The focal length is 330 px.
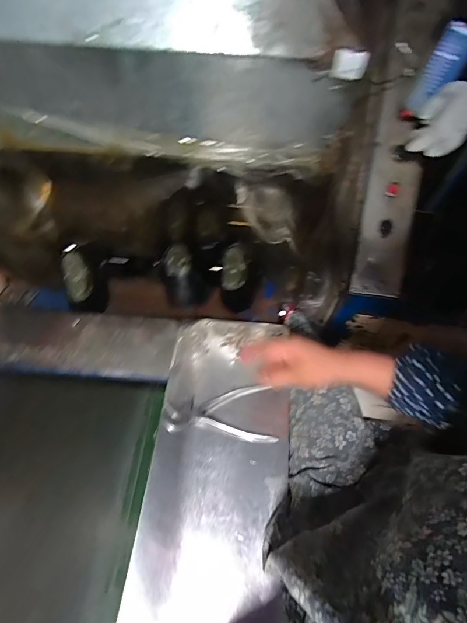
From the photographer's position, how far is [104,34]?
15.43 inches

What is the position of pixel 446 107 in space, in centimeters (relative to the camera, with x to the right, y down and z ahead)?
(43.2, -40.7, 67.3)

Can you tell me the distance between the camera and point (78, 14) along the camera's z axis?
385 millimetres

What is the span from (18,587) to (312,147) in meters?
0.828

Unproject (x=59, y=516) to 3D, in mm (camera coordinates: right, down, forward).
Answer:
(-333, 397, 639)

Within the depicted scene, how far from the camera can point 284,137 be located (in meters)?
0.470

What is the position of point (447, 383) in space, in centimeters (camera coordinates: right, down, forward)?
(26.0, 8.8, 39.1)

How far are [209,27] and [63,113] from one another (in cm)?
23.7

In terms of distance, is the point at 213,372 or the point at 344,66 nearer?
the point at 344,66

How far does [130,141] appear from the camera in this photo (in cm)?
50.0

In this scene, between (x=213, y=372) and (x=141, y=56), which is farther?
(x=213, y=372)

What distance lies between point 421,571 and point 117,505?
2.056 ft

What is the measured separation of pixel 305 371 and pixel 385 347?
0.758 m

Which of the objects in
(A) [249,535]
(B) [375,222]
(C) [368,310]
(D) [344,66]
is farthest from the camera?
(C) [368,310]

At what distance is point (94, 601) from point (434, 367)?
65.8 cm

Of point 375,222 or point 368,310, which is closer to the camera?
point 375,222

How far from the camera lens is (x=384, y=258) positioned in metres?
0.913

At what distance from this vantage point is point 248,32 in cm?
38.1

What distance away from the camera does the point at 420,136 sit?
0.709m

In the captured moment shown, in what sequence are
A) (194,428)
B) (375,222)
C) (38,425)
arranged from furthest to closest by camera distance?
(375,222) > (38,425) > (194,428)

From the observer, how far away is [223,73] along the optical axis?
40.1 cm

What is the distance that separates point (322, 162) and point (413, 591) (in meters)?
0.498

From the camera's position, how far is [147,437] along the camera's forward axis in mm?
600
